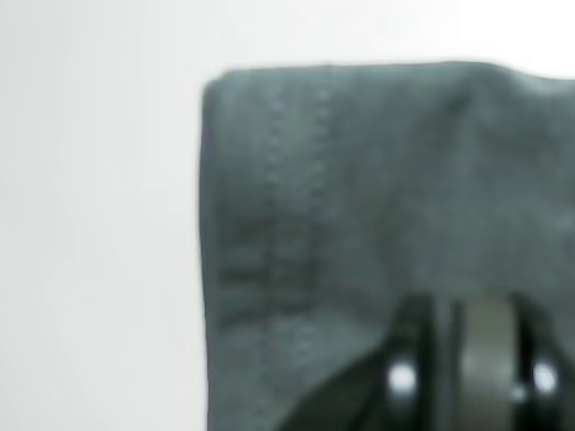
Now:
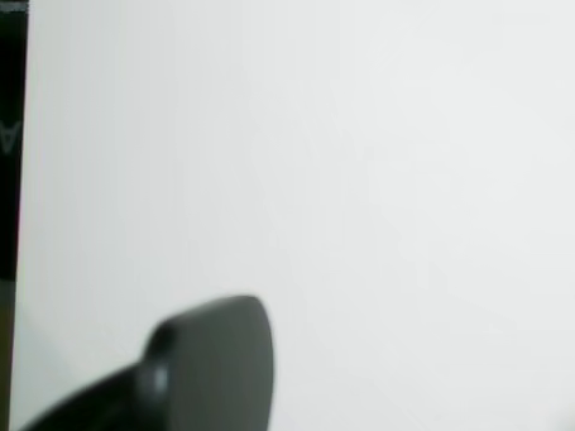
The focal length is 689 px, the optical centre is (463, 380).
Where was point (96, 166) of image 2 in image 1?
out of view
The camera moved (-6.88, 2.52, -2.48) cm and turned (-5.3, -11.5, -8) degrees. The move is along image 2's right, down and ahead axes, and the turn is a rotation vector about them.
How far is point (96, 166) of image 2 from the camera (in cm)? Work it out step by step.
Same point in image 1: out of view, so can't triangulate
Depth by eye: about 20.7 cm
